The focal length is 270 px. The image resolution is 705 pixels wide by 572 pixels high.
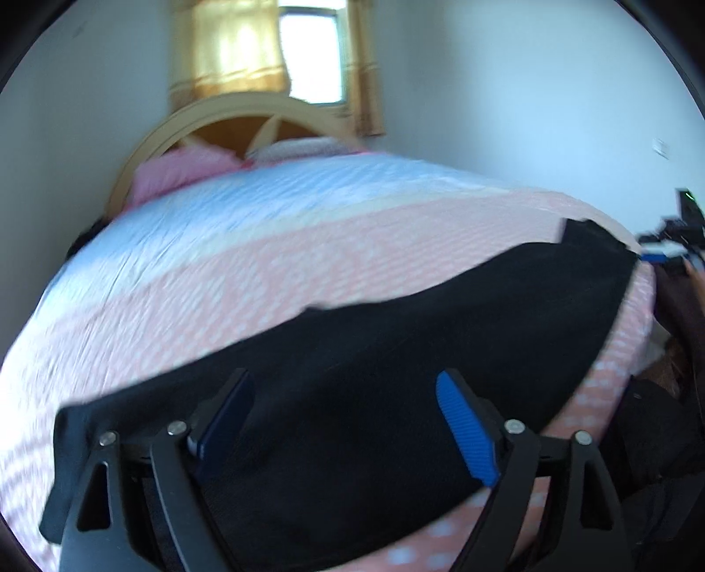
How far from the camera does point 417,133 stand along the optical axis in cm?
194.2

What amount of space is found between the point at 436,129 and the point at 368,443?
2329mm

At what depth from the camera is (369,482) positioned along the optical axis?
108 mm

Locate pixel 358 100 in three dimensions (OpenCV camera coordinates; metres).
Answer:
(0.105, -1.443, 1.554)

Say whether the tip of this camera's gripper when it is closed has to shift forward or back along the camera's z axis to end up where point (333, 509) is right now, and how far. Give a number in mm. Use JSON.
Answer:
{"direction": "back", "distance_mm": 33}

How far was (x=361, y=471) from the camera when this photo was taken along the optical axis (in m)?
0.113

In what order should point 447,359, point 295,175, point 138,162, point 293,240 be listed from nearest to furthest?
point 447,359 < point 293,240 < point 295,175 < point 138,162

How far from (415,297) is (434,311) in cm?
2.9

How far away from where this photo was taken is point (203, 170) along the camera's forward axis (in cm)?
108.5

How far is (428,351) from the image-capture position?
0.170m

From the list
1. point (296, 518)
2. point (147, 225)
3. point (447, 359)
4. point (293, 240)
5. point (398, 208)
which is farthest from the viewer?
point (147, 225)

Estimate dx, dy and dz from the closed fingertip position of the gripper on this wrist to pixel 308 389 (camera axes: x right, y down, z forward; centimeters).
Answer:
(-2.1, 1.7, 2.1)

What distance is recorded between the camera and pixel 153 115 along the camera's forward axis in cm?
106.9

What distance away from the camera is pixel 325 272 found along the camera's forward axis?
29.2cm

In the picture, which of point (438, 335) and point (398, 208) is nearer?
point (438, 335)

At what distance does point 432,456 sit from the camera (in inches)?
4.55

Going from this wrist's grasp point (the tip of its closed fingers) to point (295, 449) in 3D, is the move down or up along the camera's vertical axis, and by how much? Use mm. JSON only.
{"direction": "down", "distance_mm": 43}

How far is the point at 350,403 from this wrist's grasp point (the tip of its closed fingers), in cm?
2.7

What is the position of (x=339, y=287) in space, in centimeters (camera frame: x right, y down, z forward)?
(-0.5, -1.4, 26.6)

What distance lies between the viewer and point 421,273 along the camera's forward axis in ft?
0.908

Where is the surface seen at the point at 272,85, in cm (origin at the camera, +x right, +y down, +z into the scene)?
(-48.2, -145.1, 133.9)

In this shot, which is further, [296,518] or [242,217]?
[242,217]

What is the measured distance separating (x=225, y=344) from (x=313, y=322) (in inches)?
3.06

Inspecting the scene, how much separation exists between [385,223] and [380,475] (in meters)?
0.359

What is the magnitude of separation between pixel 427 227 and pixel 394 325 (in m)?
0.254

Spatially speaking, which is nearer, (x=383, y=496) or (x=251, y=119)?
(x=383, y=496)

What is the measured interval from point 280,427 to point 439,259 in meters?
0.250
